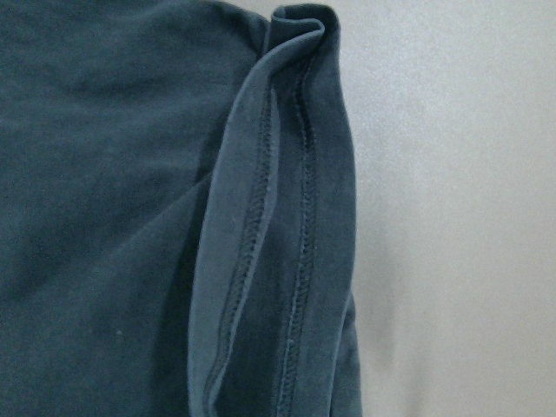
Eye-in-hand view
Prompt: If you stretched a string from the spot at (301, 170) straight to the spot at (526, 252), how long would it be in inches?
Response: 4.7

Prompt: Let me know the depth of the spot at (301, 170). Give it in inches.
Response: 6.5

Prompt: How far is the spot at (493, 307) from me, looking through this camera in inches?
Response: 7.4

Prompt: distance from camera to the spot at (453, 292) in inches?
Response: 7.3

